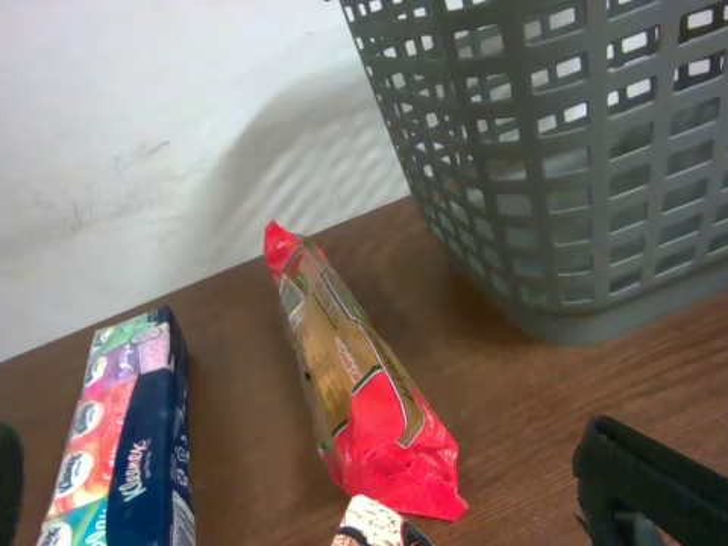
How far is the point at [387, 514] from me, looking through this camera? 212 millimetres.
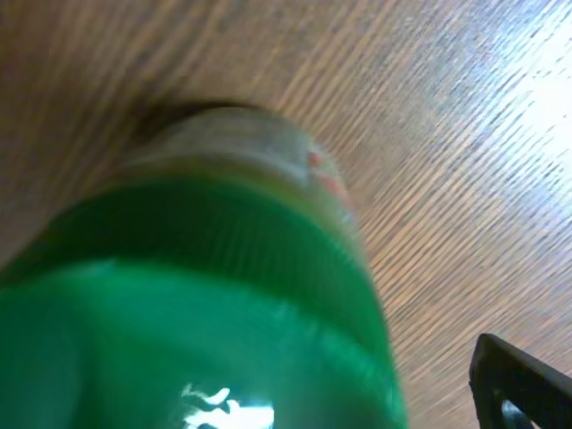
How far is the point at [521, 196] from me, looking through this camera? 123 millimetres.
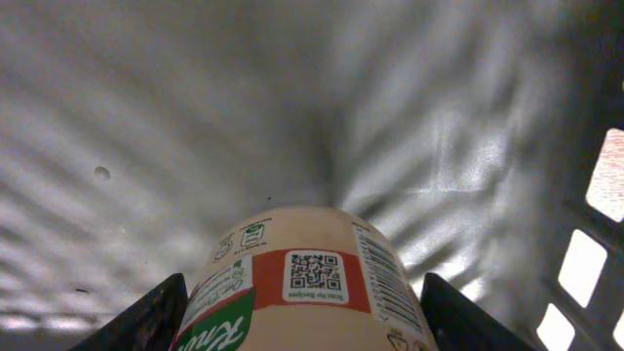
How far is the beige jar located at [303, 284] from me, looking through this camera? 62 millimetres.
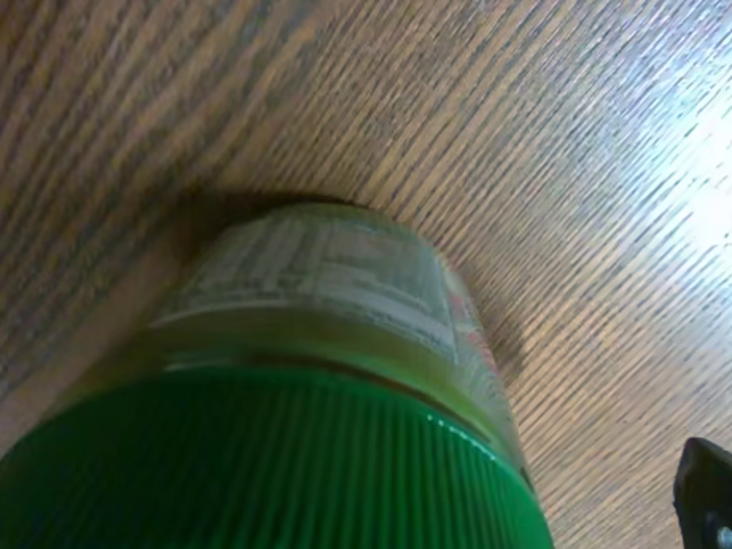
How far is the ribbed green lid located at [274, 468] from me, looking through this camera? 49 millimetres.
